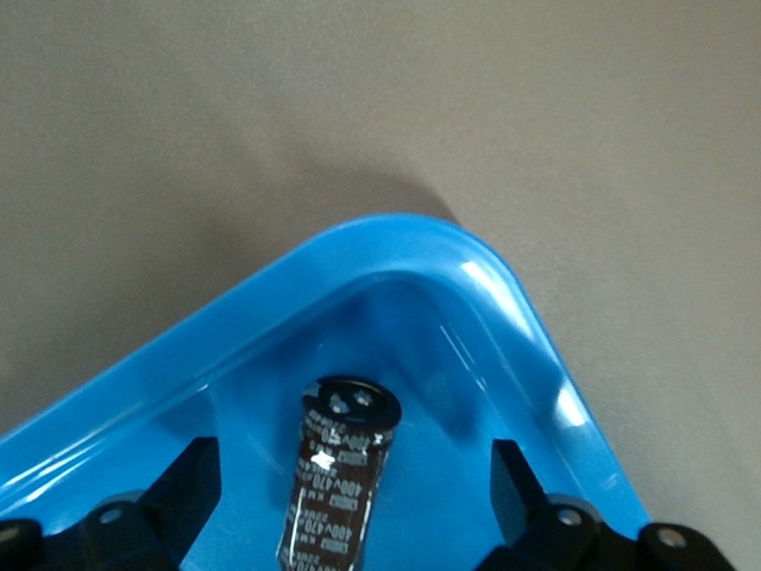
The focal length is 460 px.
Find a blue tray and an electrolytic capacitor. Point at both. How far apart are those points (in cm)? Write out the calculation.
Blue tray: at (400, 300), depth ≈ 14.3 cm
Electrolytic capacitor: at (352, 415), depth ≈ 13.0 cm
Difference in the image plane ≈ 3.5 cm
Depth difference = 14.3 − 13.0 = 1.3 cm
Straight-line distance = √(difference in the image plane² + depth difference²) = √(3.5² + 1.3²) = 3.7 cm
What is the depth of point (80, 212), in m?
0.134
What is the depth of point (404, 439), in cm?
15.9
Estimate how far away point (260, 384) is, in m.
0.150
